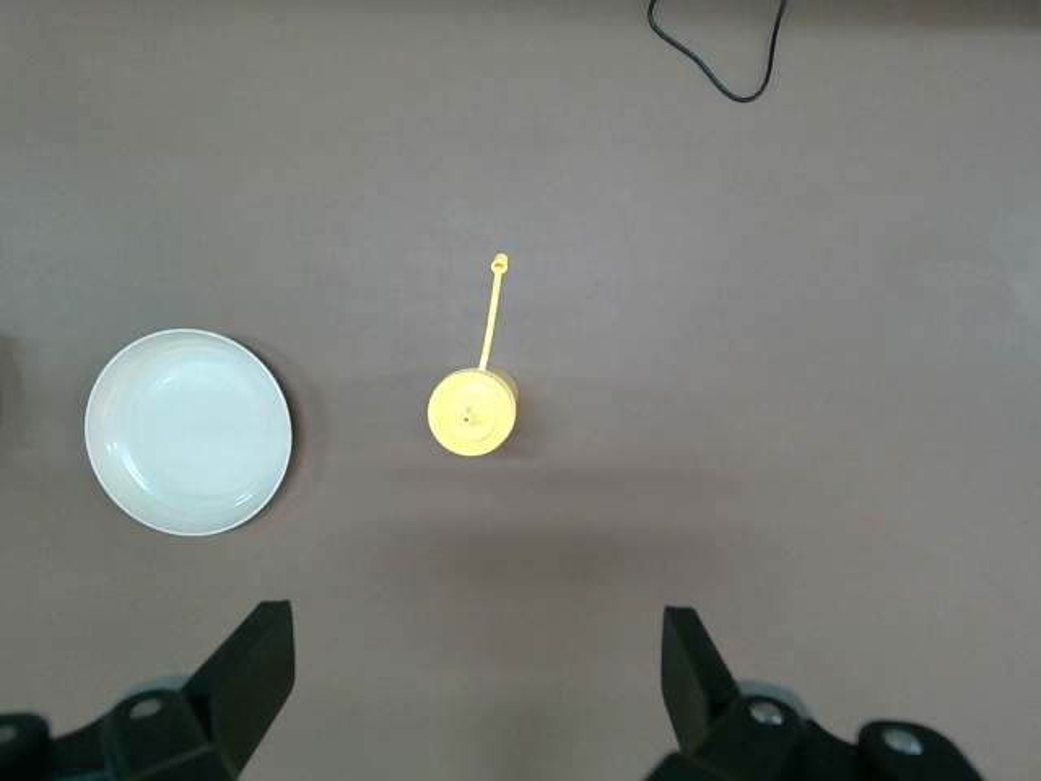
What is the depth value of the cream plate? In centimeters, please. A rough figure will do. Just the number. 61
Does the cream plate fit in 10cm of space side to side? (yes/no) no
